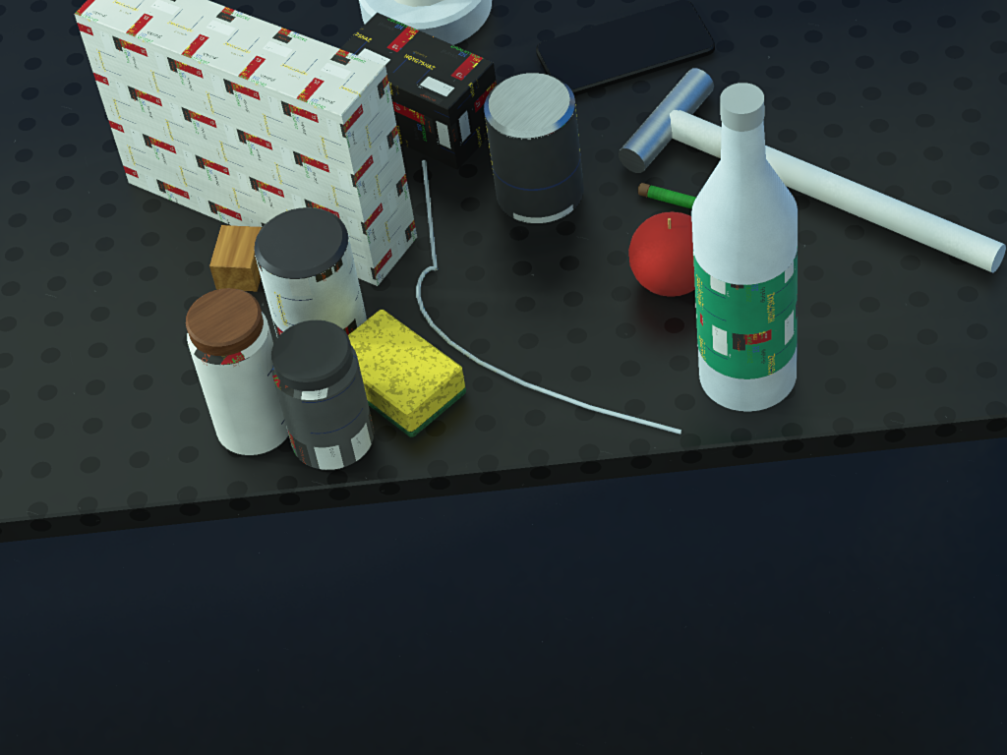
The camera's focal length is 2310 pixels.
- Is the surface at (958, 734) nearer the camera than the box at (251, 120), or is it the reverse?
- The box at (251, 120)
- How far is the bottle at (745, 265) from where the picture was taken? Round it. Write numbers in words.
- One hundred sixty-six centimetres
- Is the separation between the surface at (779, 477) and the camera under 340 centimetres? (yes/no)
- Yes
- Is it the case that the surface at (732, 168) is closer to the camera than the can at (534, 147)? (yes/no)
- Yes
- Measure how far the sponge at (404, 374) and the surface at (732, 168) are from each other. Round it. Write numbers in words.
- Thirty-four centimetres
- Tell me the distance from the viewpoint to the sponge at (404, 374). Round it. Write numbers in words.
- One hundred eighty centimetres
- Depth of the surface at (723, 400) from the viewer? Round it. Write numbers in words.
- One hundred seventy-nine centimetres
